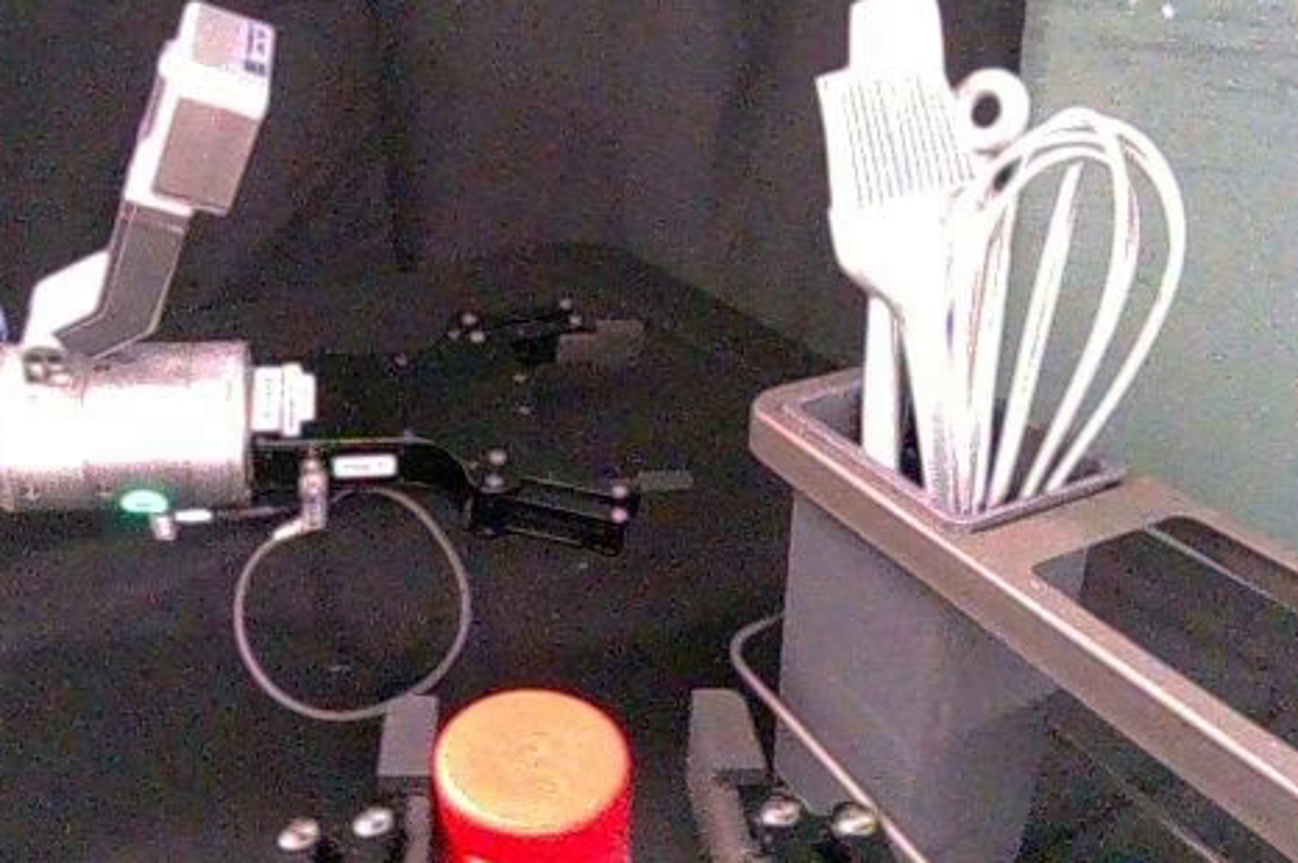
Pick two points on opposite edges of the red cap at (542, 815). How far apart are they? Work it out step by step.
Real size ≈ 2.3 cm
Opposite edges: (441, 815), (628, 815)
Size in pixels = 628 − 441 = 187 px
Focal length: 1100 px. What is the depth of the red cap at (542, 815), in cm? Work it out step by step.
Distance = focal length × real size ÷ size in pixels = 1100 × 2.3 ÷ 187 = 13.5 cm
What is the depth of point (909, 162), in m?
0.247
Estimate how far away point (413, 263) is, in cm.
86.3
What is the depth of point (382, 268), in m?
0.847
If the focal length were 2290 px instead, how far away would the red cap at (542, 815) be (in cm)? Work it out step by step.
Distance = focal length × real size ÷ size in pixels = 2290 × 2.3 ÷ 187 = 28.2 cm
